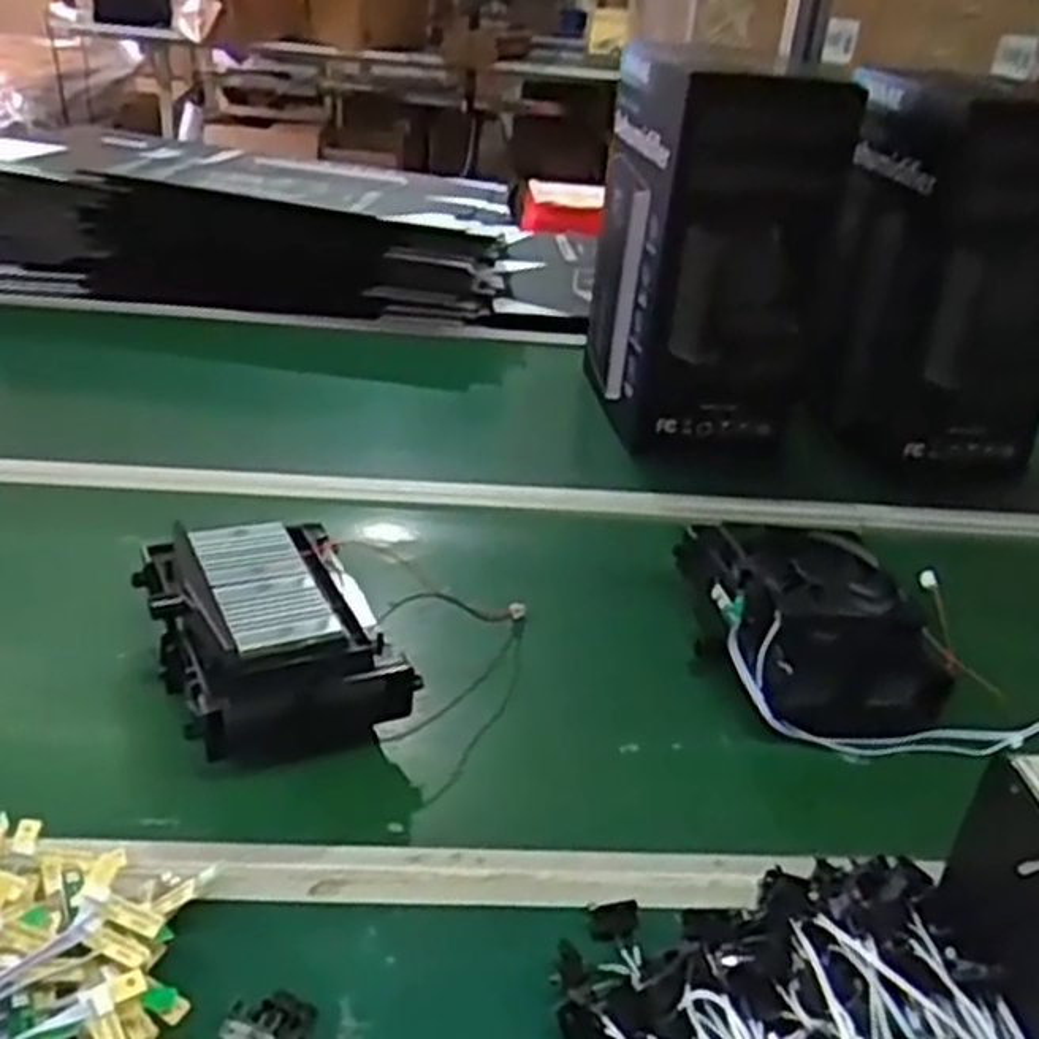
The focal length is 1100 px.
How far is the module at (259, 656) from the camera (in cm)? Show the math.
Edge pixels: (162, 678), (422, 678)
Physical span ≈ 17.5 cm
Span in pixels = 422 - 162 = 260 px
Depth = focal length · physical span / span in pixels = 1100 · 17.5 / 260 = 74.0 cm
